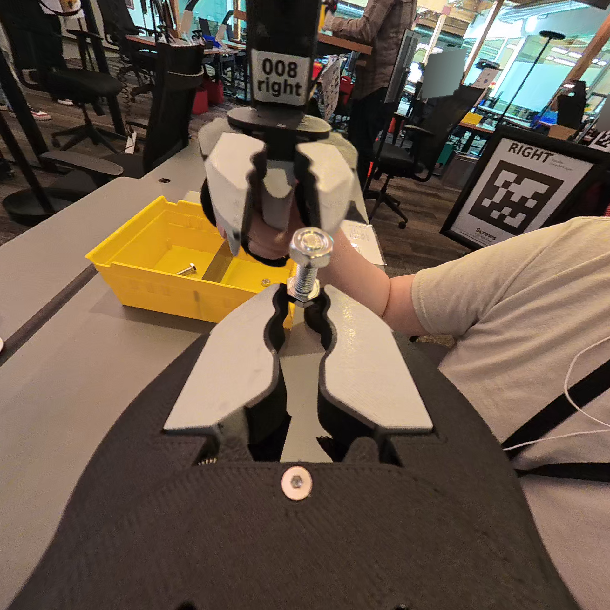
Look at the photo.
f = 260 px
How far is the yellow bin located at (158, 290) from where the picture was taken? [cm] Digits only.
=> 38
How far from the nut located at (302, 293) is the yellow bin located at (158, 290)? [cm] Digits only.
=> 34
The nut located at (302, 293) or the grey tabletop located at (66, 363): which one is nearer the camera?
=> nut
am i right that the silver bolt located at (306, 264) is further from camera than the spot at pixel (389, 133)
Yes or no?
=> No
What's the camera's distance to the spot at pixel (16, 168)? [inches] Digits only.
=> 76
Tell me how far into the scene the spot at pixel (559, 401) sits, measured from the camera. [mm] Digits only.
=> 247
